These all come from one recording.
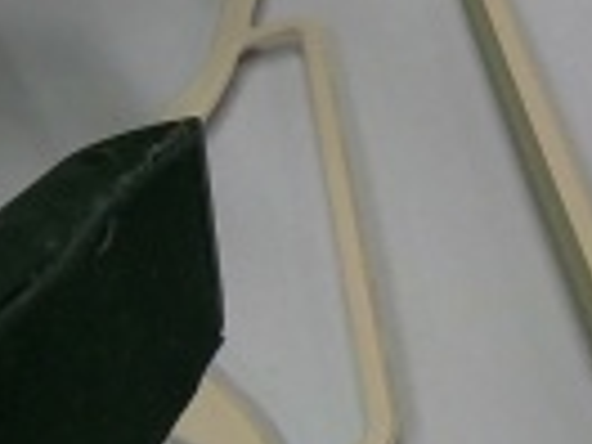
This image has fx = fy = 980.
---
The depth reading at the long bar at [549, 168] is ten inches.
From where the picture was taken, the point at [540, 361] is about nine inches away.
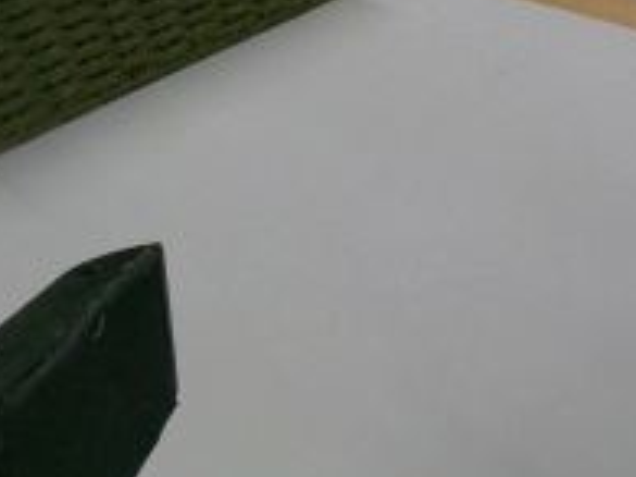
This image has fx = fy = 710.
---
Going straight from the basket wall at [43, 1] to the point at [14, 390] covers sixteen inches.
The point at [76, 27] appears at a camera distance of seventeen inches.
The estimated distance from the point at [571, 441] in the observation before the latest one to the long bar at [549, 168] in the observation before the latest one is three inches.
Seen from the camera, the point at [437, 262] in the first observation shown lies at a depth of ten inches.
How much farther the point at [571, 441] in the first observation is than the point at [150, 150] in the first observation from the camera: five inches.
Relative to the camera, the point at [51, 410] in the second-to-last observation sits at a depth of three inches.
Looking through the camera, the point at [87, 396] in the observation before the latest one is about three inches away.
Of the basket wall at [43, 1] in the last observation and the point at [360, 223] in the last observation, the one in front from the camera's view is the point at [360, 223] in the last observation.
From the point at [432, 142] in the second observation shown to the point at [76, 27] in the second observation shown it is nine inches.
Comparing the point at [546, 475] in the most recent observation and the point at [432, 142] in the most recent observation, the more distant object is the point at [432, 142] in the most recent observation.
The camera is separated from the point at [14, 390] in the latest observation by three inches.
